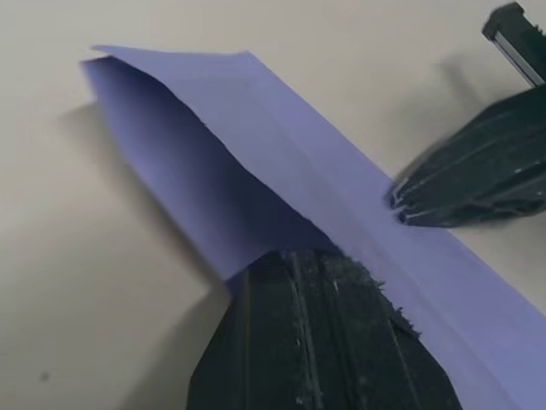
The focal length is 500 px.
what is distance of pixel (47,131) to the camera Roughly 11.1 cm
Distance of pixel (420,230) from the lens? Roughly 13.4 cm
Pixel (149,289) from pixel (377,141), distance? Roughly 8.9 cm
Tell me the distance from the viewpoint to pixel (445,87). Roughly 19.4 cm
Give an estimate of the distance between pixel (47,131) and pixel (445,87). Roughly 14.6 cm
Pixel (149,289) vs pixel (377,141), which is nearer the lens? Pixel (149,289)
